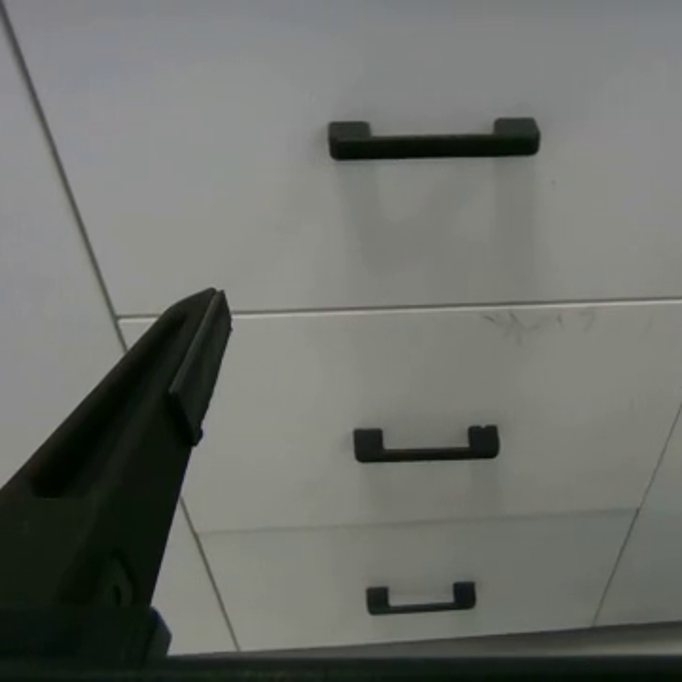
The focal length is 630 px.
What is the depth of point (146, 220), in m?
0.33
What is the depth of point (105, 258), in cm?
34.5
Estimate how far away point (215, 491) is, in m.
0.48
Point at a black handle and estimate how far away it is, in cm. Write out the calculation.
Location: (434, 139)
Edge pixels: (328, 141), (538, 137)
Apparent size = sqrt((538 - 328)^2 + (141 - 137)^2) = 210 px
Real size ≈ 10.2 cm
Depth = focal length * real size / apparent size = 630 * 10.2 / 210 = 30.6 cm
